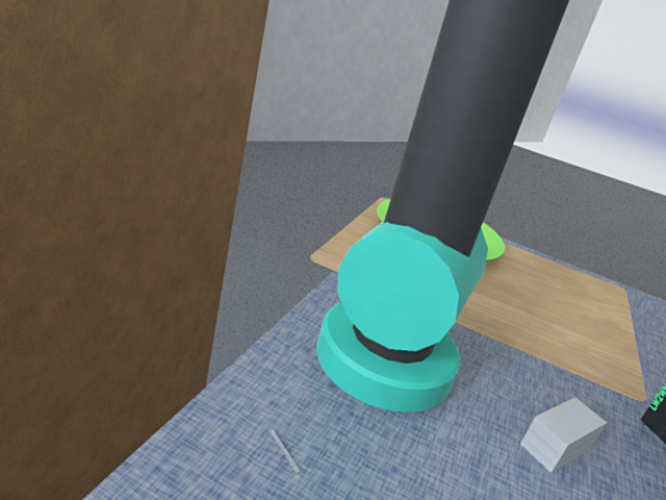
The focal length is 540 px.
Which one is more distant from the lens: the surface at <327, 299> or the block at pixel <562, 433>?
The farther one is the surface at <327, 299>.
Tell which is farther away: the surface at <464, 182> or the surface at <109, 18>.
Looks like the surface at <109, 18>.
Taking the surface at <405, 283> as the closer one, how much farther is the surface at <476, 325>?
The gap is 21.0 centimeters.
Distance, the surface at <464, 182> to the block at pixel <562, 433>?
Around 23.2 centimeters.
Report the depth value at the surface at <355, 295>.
I'd say 45.8 centimeters.
